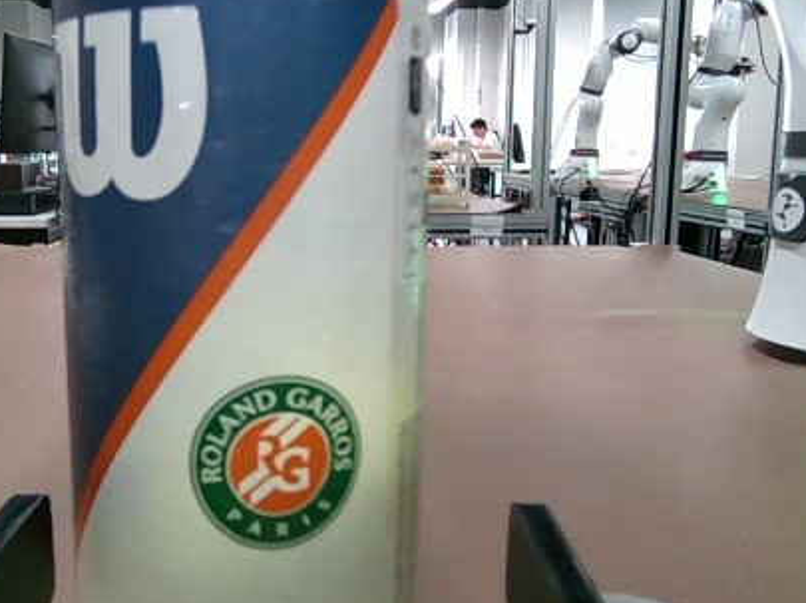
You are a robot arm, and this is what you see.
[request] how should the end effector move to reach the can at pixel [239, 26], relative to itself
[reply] 0.1 in left, 4.0 in up and 1.5 in back
